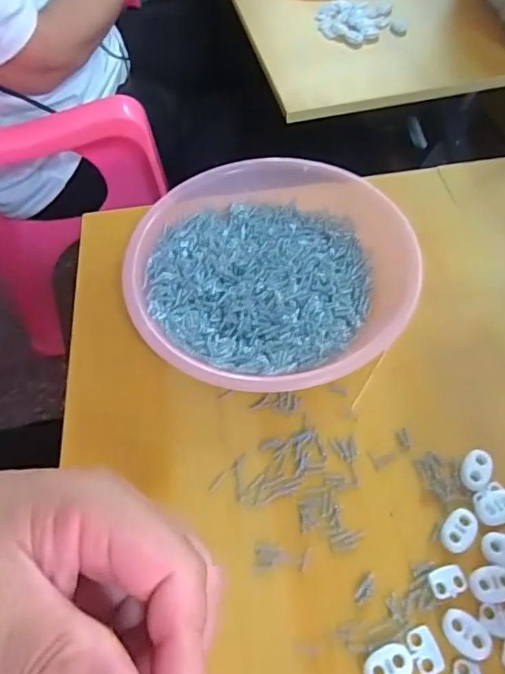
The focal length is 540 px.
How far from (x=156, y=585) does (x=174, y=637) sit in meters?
0.014

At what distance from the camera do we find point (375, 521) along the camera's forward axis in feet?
0.959

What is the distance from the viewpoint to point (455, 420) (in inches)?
12.55

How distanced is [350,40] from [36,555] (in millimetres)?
575

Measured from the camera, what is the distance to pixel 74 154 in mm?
664

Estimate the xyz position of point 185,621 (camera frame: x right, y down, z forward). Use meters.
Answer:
(-0.019, 0.081, 0.167)

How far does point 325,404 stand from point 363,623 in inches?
4.37

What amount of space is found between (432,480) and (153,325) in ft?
0.598

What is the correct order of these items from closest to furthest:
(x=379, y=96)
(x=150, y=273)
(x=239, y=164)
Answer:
(x=150, y=273)
(x=239, y=164)
(x=379, y=96)

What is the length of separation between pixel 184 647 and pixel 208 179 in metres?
0.315

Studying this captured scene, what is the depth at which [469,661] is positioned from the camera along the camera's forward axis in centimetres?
25.9

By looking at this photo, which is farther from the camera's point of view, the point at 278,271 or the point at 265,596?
the point at 278,271

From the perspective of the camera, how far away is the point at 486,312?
35.6cm

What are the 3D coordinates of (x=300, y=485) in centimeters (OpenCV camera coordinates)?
(2.7, 8.0, 30.5)

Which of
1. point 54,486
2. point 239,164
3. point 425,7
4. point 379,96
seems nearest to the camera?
point 54,486

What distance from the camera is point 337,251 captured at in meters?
0.377

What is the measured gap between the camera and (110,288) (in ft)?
1.539

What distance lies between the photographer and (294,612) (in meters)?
0.275

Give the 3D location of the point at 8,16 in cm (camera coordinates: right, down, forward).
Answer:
(-25.6, -33.6, 53.6)

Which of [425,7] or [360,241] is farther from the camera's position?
[425,7]

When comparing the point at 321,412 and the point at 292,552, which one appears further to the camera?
the point at 321,412

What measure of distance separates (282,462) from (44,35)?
0.582 metres

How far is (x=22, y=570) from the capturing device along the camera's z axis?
170mm
